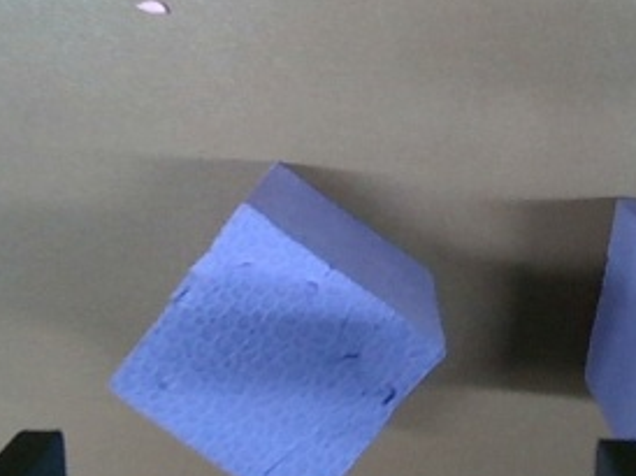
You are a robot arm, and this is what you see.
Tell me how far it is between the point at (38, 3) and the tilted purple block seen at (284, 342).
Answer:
5.1 inches.
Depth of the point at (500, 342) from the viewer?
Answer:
11.2 inches.
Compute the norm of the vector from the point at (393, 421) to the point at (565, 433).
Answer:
2.2 inches.
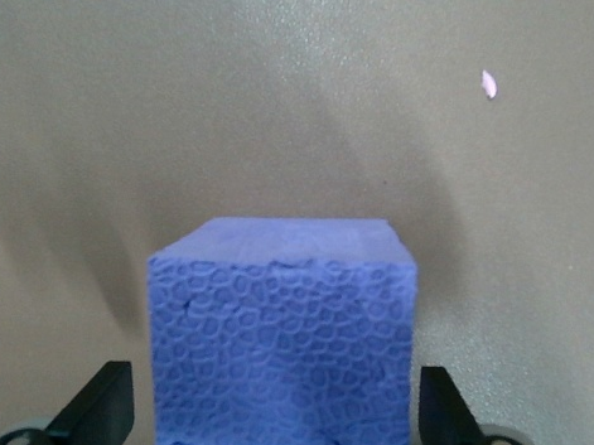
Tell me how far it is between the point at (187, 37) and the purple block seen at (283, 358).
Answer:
4.3 inches.
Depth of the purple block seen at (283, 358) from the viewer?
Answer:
4.3 inches.
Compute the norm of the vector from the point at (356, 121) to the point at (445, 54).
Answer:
1.4 inches.
